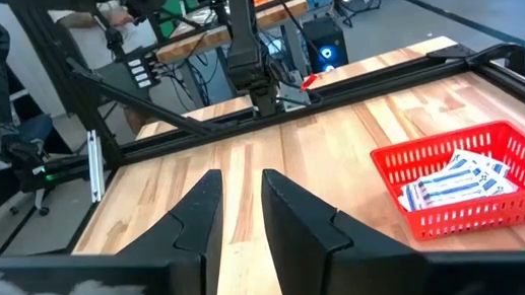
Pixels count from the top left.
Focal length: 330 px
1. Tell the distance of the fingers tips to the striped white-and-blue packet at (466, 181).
approx. 36.0 centimeters
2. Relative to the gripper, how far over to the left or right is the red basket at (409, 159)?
right 23.0 centimeters
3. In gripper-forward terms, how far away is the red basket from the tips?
approx. 27.5 centimeters
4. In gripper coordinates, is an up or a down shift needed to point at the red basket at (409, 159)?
down
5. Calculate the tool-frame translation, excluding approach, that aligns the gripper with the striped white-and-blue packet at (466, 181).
right 26.1 centimeters / down 12.2 centimeters
